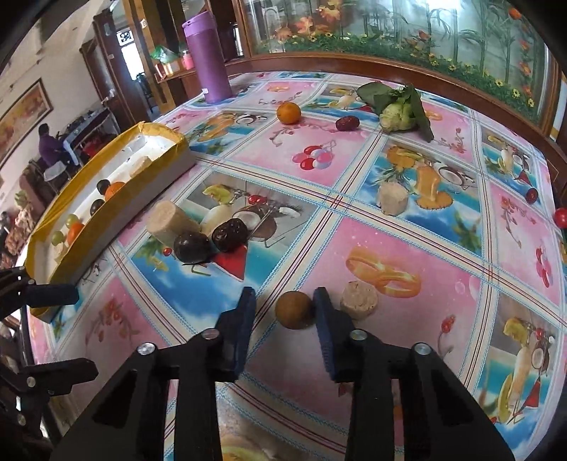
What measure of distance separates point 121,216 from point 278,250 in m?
0.169

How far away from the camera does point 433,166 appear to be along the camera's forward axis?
0.185 m

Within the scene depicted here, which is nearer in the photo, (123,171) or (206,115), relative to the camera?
(123,171)

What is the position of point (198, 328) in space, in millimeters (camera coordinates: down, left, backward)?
(59, 53, -124)

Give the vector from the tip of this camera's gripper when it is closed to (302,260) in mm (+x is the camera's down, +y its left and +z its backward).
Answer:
(-21, -12, -14)

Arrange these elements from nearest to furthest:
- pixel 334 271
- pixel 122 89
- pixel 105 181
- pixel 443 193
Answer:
1. pixel 334 271
2. pixel 443 193
3. pixel 105 181
4. pixel 122 89

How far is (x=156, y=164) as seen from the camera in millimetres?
188

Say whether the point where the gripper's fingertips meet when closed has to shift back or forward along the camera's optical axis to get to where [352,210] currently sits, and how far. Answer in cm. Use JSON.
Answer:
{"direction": "forward", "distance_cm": 3.2}

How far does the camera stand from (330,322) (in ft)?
0.280

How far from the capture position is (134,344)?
0.389ft

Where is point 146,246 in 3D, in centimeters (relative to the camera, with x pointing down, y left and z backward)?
(0.9, 12.3, -17.2)

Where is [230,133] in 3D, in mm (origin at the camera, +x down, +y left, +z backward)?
(-143, 70, -272)

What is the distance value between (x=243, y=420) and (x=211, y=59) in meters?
0.528

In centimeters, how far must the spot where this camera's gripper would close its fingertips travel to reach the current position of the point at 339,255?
4.6

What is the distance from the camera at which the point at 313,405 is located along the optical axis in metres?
0.090

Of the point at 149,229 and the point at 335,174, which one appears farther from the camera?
the point at 335,174

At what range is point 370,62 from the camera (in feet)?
2.419

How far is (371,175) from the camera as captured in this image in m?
0.184

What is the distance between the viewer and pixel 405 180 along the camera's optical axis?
17.5cm

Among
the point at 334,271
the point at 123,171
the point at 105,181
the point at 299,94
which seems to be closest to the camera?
the point at 334,271

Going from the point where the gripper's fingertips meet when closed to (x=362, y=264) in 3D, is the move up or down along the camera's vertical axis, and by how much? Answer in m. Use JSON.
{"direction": "up", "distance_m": 0.018}

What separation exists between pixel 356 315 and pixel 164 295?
0.132m

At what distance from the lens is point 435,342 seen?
0.315 ft

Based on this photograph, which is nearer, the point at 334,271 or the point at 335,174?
the point at 334,271

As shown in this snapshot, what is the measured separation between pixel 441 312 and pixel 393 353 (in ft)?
0.236

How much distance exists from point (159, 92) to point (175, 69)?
0.471 metres

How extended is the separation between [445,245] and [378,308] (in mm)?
77
